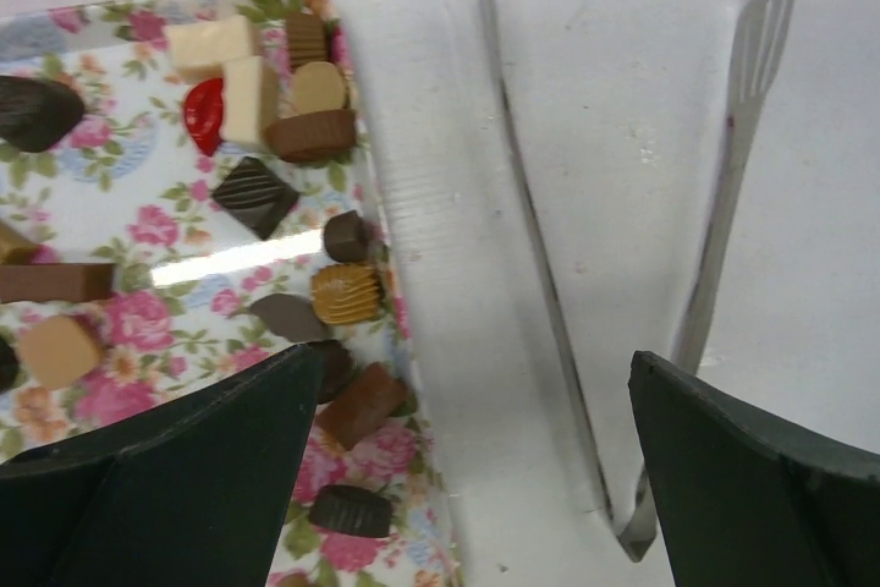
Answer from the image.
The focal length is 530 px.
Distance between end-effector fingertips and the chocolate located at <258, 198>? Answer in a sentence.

The chocolate located at <258, 198> is 12.9 cm away.

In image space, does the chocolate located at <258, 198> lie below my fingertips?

No.

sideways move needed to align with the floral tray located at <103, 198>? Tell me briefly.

Best guess: 16.3 cm left.

